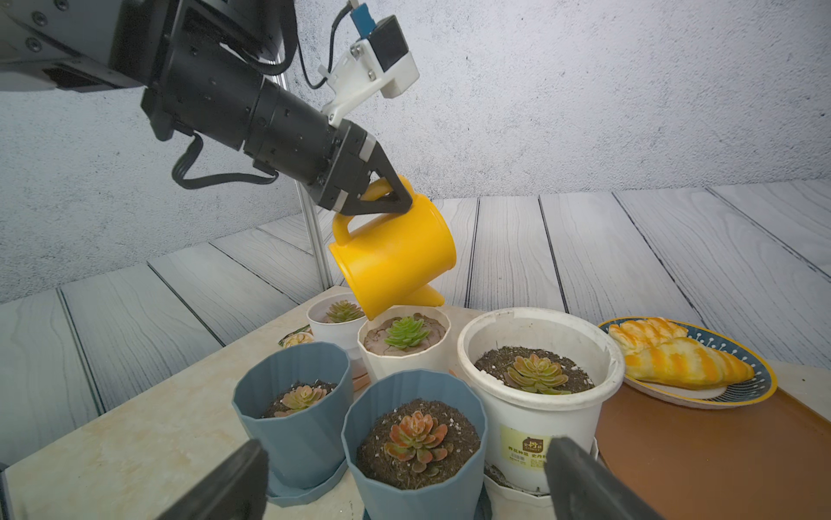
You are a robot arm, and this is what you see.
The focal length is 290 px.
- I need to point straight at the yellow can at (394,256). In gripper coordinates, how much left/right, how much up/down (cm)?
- The in-plane displacement from the gripper axis to the yellow can at (394,256) amounts to 1.8 centimetres left and 3.0 centimetres down.
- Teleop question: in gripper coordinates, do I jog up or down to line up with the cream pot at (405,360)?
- In gripper coordinates, pointing straight at the cream pot at (405,360) requires the gripper to move down.
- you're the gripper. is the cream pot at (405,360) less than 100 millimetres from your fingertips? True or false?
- false
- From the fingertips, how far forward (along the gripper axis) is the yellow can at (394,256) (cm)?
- Approximately 21.7 centimetres.
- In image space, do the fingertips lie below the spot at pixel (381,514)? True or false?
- False.
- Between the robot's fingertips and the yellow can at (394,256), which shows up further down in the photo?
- The robot's fingertips are further down in the photo.
